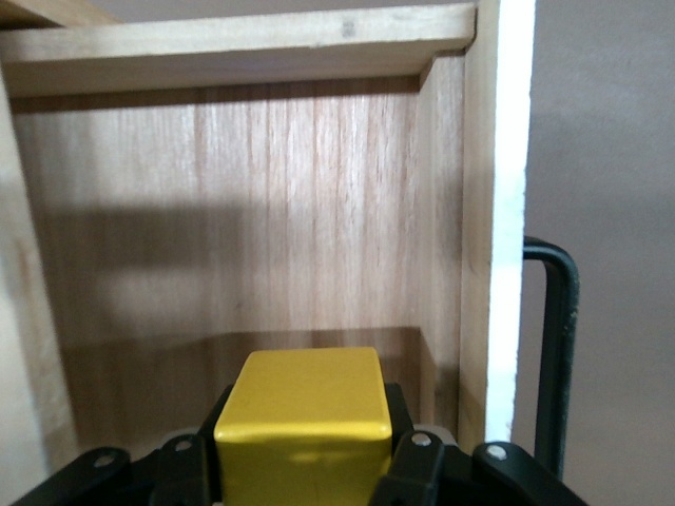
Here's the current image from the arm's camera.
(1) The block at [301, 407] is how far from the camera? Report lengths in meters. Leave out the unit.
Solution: 0.109
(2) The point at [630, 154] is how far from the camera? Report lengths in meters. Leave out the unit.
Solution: 0.280
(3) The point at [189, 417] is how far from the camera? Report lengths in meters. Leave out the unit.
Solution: 0.159
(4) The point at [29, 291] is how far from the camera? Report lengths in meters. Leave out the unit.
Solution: 0.120
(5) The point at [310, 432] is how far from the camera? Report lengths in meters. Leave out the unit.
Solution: 0.102
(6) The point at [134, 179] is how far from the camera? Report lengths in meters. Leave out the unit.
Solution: 0.136
